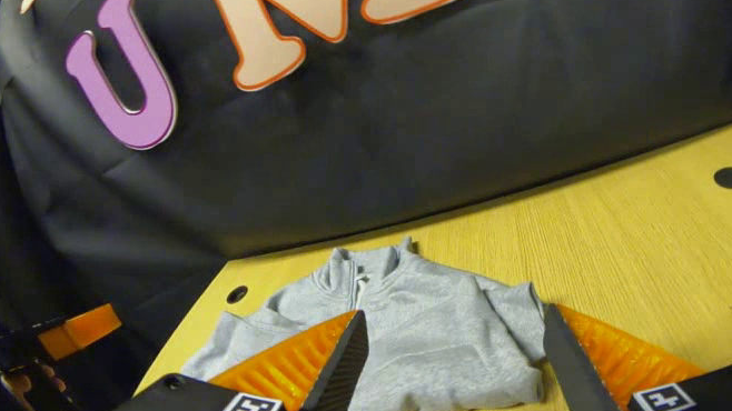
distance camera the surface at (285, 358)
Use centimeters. Estimated at 12.1 centimeters.
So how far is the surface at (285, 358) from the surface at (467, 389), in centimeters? Just about 21.5 centimeters.
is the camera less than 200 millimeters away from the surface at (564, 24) no
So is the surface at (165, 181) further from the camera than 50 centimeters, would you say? yes
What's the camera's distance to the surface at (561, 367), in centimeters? It's about 11.0 centimeters away.
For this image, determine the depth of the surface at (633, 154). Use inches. I'd say 17.3 inches.
